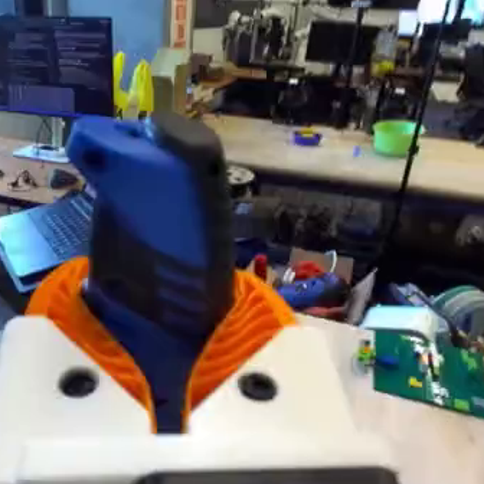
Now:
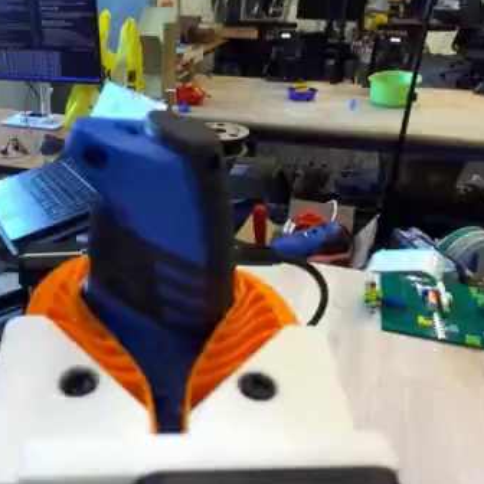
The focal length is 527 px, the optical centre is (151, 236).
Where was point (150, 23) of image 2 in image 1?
[163, 64]
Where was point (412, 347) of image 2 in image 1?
[402, 409]
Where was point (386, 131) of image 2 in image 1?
[388, 181]
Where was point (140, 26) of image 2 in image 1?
[153, 67]
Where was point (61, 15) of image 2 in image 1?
[77, 55]
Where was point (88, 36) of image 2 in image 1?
[102, 76]
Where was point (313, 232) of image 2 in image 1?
[311, 284]
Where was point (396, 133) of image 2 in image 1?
[398, 183]
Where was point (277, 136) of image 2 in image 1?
[281, 180]
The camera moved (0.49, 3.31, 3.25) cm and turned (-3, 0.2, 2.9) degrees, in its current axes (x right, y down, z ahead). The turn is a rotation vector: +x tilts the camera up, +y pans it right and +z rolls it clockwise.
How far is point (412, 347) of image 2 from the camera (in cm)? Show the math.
Match in image 1: (402, 409)
Lens distortion: small
Corrected for the turn = (402, 409) rotated by (3, -0.2, -2.9) degrees = (404, 366)
Parallax in y = 366 − 347 = 19 px
Pixels from centre = 366 − 236 = 130 px
Depth = (focal length × move down − pixels from centre × move ahead) ÷ parallax = (527 × 3.31 − 130 × 3.25) ÷ 19 = (1744.37 − 422.5) ÷ 19 = 1321.87 ÷ 19 = 69.6 cm
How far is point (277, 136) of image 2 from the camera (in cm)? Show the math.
Match in image 1: (281, 180)
Lens distortion: small
Corrected for the turn = (281, 180) rotated by (3, -0.2, -2.9) degrees = (276, 145)
Parallax in y = 145 − 136 = 9 px, too small to triangulate
Depth by eye ≈ 205.1 cm
